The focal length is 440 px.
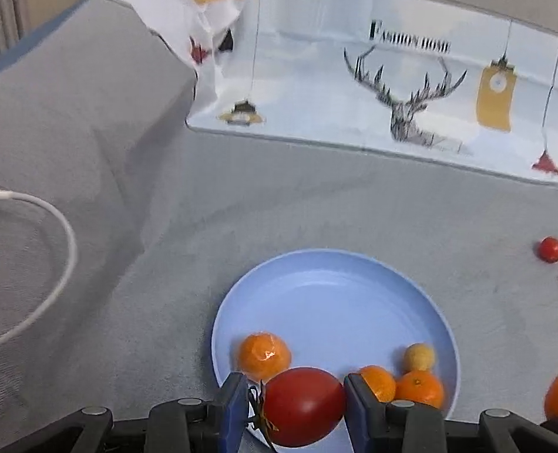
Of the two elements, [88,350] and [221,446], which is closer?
[221,446]

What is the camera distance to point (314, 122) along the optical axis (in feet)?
1.930

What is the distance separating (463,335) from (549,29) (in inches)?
20.57

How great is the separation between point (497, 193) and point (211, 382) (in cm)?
43.6

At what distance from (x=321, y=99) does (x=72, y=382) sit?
0.510 metres

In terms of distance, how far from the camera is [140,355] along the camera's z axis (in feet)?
1.037

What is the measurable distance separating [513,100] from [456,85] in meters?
0.101

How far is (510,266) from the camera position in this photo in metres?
0.438

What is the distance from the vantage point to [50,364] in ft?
0.764

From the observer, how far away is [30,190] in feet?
0.787

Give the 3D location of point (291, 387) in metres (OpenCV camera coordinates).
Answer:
(0.004, 0.050, 0.131)

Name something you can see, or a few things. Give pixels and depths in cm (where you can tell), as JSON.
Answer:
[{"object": "white cable", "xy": [72, 249]}, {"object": "wrapped mandarin", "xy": [264, 355], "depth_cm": 29.8}, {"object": "blue plate", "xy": [335, 290], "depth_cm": 38.0}, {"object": "cherry tomato", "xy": [550, 249], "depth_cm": 44.4}, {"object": "small yellowish fruit", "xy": [420, 357], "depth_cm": 32.1}, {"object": "red tomato", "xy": [303, 406], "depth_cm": 12.5}]

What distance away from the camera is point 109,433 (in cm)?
8.5

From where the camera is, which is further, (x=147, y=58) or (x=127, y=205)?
(x=147, y=58)

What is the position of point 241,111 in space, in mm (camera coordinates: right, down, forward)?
(-53, -159, 588)

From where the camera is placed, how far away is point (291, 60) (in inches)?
24.58

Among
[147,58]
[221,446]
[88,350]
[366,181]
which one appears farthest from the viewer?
[366,181]

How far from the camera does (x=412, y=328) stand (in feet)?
1.172
